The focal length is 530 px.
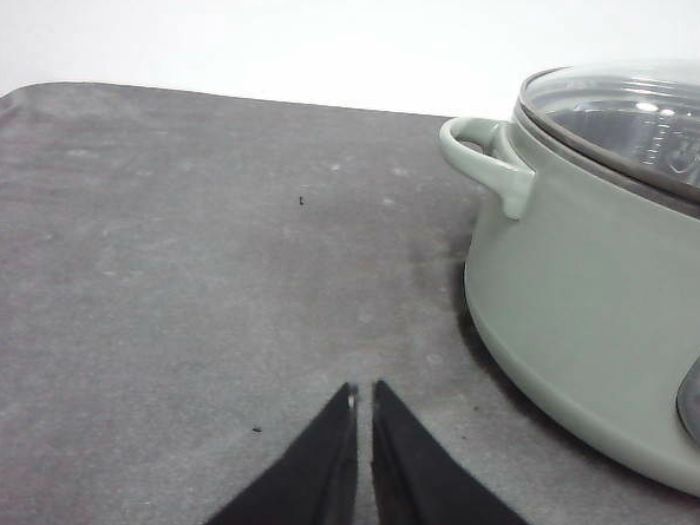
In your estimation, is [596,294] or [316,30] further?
[316,30]

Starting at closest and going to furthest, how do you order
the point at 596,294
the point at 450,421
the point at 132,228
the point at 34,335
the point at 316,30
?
the point at 596,294
the point at 450,421
the point at 34,335
the point at 132,228
the point at 316,30

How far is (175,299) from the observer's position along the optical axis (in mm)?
340

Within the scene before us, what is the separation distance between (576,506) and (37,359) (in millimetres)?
276

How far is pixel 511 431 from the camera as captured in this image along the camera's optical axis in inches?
10.60

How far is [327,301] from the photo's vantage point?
35.2 cm

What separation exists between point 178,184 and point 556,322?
14.01 inches

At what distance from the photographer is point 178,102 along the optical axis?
676 millimetres

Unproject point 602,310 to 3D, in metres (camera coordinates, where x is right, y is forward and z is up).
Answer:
(0.103, 0.214, -0.020)

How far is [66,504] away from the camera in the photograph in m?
0.221

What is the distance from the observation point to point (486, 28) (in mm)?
671

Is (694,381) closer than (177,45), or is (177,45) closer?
(694,381)

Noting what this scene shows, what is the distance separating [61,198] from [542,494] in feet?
1.326

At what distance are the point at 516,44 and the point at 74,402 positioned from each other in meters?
0.642

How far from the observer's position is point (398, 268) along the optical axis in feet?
1.286

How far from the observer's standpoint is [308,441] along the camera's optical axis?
0.098 m

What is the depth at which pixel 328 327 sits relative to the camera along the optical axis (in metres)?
0.329

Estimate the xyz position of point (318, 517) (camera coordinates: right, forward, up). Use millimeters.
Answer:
(-5, 77, -37)

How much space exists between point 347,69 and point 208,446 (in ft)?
1.839

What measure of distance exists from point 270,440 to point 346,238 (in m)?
0.201

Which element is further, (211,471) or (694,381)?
(211,471)

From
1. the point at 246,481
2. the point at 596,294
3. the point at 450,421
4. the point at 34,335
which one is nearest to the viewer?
the point at 596,294

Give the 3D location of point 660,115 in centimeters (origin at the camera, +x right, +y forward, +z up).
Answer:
(20.1, 34.2, 9.6)
